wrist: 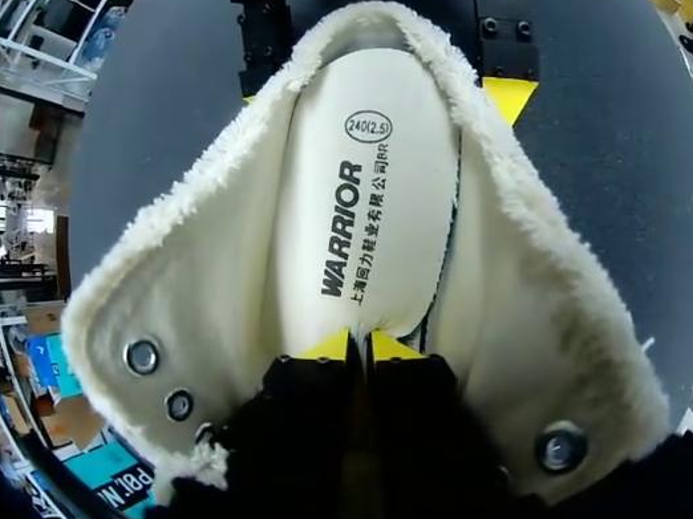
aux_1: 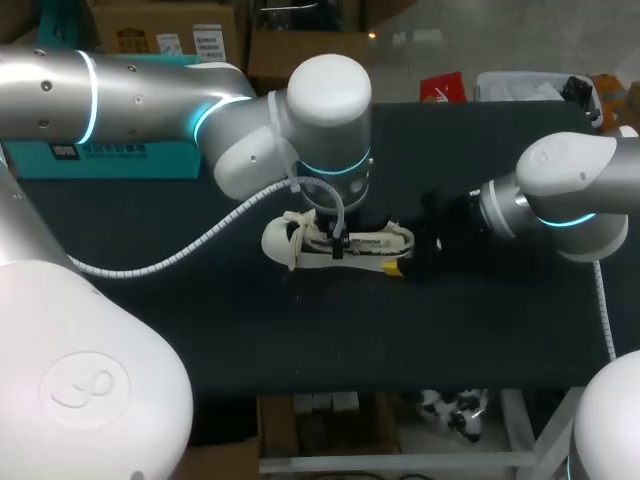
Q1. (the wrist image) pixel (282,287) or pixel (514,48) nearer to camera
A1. Pixel (514,48).

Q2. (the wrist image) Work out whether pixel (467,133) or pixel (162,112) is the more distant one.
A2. Pixel (162,112).

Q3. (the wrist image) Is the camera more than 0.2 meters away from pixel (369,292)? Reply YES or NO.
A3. NO.

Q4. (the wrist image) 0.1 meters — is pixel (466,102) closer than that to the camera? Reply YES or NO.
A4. YES.

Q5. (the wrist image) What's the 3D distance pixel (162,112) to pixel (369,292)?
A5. Approx. 0.207 meters.

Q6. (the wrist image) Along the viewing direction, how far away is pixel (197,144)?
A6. Approx. 0.149 meters.

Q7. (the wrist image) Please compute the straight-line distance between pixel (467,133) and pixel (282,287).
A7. Approx. 0.083 meters.

